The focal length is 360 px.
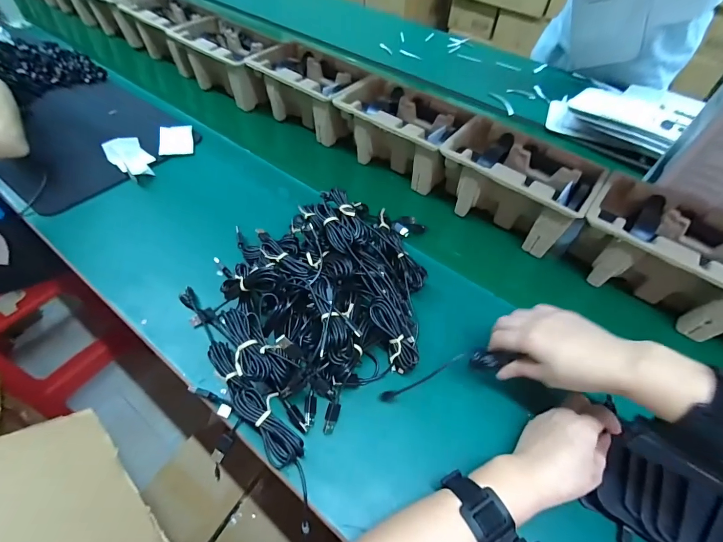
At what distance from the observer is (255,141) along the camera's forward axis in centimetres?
85.4

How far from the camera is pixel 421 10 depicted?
1.91m

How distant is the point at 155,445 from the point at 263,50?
1.06 meters

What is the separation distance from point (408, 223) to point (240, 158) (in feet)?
1.14

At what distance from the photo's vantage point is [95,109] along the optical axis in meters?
0.75

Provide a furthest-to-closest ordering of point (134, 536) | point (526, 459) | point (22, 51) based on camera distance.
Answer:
point (22, 51), point (134, 536), point (526, 459)

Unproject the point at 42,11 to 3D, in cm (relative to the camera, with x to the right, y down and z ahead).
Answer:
(-104.6, -85.1, 116.6)

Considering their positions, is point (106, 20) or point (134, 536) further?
point (106, 20)

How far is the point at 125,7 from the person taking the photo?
0.85m

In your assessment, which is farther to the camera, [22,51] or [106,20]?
[106,20]

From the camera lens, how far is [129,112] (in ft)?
2.48

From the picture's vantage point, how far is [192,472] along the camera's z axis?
31.07 inches

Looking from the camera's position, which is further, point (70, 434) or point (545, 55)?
point (545, 55)

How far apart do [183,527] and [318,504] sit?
59.1 cm

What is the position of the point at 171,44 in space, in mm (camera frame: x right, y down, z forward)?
(-440, -526, 825)

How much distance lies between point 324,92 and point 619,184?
0.52 meters

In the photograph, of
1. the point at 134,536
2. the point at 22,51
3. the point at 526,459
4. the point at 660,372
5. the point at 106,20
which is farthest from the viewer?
the point at 106,20

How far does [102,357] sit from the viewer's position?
105.7 cm

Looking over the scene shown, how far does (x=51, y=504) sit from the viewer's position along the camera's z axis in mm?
365

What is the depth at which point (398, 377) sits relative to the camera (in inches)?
17.17

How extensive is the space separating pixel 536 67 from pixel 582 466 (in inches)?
41.65

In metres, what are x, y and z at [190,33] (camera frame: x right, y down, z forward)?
(-0.374, -0.520, 0.778)

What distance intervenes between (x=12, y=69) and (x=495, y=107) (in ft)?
3.54
